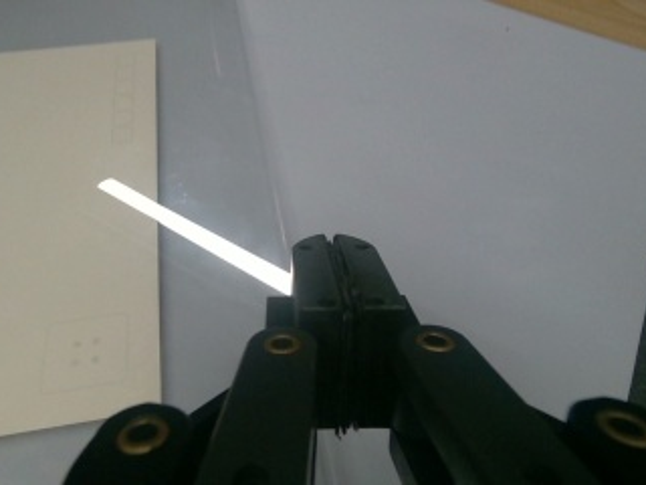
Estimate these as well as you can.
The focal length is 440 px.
Straight-line distance, the spot at pixel x=376, y=102 to the card @ x=7, y=233?
Answer:
17.1 cm.
The spot at pixel x=336, y=441: more than 5 cm from the lens or not?
Answer:
Yes.
Distance of the spot at pixel x=243, y=372 relative to the spot at pixel x=184, y=211?
Answer:
12.5 cm.
How far is the spot at pixel x=277, y=21 from the spot at pixel x=158, y=249?
Answer:
15.4 cm.
